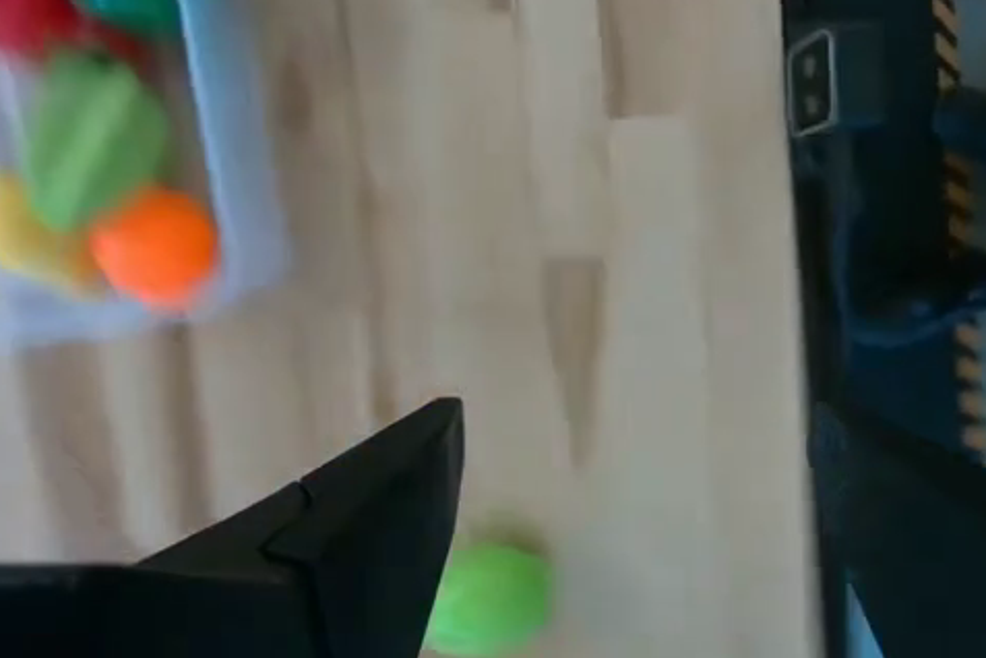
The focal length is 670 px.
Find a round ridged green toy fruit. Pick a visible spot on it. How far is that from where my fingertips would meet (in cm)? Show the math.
Where the fingertips would meet: at (652, 433), depth ~ 11.0 cm
Round ridged green toy fruit: at (96, 143), depth ~ 27.9 cm
Ahead = object depth - fingertip depth = 27.9 - 11.0 = 16.9 cm
Right of the fingertips ~ -21.8 cm
Down from the fingertips ~ -9.2 cm
Straight-line distance = sqrt(ahead**2 + right**2 + down**2) = sqrt(16.9**2 + (-21.8)**2 + (-9.2)**2) = 29.1 cm
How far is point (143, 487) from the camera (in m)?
0.346
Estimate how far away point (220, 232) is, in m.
0.313
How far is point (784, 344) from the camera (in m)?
0.356
